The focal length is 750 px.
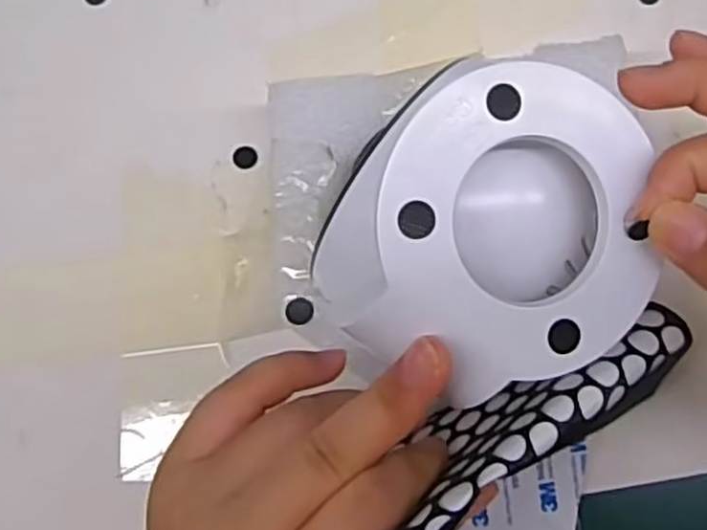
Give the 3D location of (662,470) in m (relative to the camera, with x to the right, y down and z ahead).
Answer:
(0.125, 0.083, 0.290)

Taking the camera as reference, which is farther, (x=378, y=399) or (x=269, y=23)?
(x=269, y=23)

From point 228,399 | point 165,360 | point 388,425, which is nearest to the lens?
point 388,425

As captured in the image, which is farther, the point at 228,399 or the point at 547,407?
the point at 228,399

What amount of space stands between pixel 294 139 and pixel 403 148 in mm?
118

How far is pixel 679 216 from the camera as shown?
19.2 centimetres

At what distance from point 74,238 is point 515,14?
220 millimetres

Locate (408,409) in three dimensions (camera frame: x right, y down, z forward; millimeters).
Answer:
(16, 37, 199)

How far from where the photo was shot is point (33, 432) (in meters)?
0.34

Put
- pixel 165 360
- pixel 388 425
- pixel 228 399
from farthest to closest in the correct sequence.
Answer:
pixel 165 360, pixel 228 399, pixel 388 425

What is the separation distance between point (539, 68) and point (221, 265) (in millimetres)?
178

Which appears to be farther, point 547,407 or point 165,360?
point 165,360

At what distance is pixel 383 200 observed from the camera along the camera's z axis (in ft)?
0.63

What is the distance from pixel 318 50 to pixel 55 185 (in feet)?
0.42

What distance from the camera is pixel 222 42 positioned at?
354 mm

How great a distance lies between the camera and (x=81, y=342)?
0.34 metres

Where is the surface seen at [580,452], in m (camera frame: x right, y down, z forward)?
(0.089, 0.073, 0.286)

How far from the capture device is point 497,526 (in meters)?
0.30

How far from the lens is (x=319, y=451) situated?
20.1 centimetres

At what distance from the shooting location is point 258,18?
354 mm

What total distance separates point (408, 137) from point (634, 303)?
8.2 cm

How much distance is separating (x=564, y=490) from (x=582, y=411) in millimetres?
97

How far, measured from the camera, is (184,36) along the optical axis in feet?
1.17
